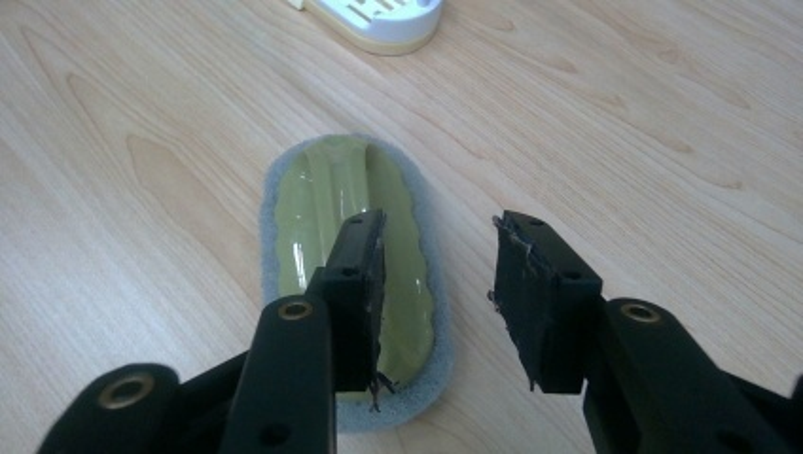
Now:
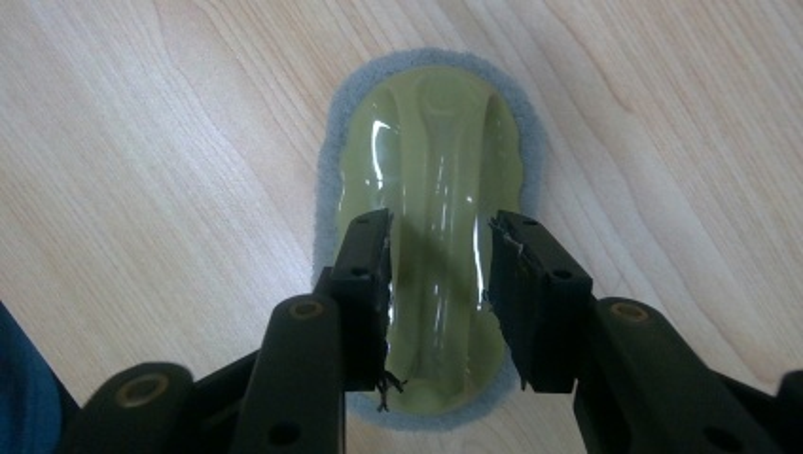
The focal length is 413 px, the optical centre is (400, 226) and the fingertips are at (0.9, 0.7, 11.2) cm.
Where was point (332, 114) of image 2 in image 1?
[265, 185]
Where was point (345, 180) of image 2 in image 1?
[279, 226]
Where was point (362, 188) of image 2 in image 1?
[292, 226]
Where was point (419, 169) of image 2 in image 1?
[327, 202]
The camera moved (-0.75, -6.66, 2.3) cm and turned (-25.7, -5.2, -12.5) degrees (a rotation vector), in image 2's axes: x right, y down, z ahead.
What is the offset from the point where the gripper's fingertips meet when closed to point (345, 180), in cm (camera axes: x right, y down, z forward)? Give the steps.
Match in image 1: (279, 226)
Lens distortion: small
Corrected for the turn = (279, 226) rotated by (25.7, 5.2, 12.5) degrees = (332, 5)
Shift in y = 5 - 180 = -175 px
Pixels from centre = 5 - 226 = -221 px
Depth = (focal length * move down - pixels from centre * move ahead) / shift = (413 * (-6.66) - (-221) * 2.3) / (-175) = (-2750.58 - (-508.3)) / (-175) = -2242.28 / (-175) = 12.8 cm
Right of the camera = (x - centre x) * depth / focal length = (345 - 400) * 12.8 / 413 = -1.7 cm
Down from the camera = (y - centre y) * depth / focal length = (180 - 226) * 12.8 / 413 = -1.4 cm
From the fingertips = (right, down, depth) - fingertips = (-1.7, -1.4, 12.8) - (0.9, 0.7, 11.2) = (-2.6, -2.1, 1.6) cm
Is that point where the fingertips would close? no
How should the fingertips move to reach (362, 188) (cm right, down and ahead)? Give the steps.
Match in image 1: (292, 226)
Lens distortion: small
Corrected for the turn = (292, 226) rotated by (25.7, 5.2, 12.5) degrees = (346, 8)
Shift in y = 8 - 188 = -180 px
Pixels from centre = 8 - 226 = -218 px
Depth = (focal length * move down - pixels from centre * move ahead) / shift = (413 * (-6.66) - (-218) * 2.3) / (-180) = (-2750.58 - (-501.4)) / (-180) = -2249.18 / (-180) = 12.5 cm
Right of the camera = (x - centre x) * depth / focal length = (362 - 400) * 12.5 / 413 = -1.2 cm
Down from the camera = (y - centre y) * depth / focal length = (188 - 226) * 12.5 / 413 = -1.2 cm
From the fingertips = (right, down, depth) - fingertips = (-1.2, -1.2, 12.5) - (0.9, 0.7, 11.2) = (-2.1, -1.9, 1.3) cm
Is that point where the fingertips would close? no
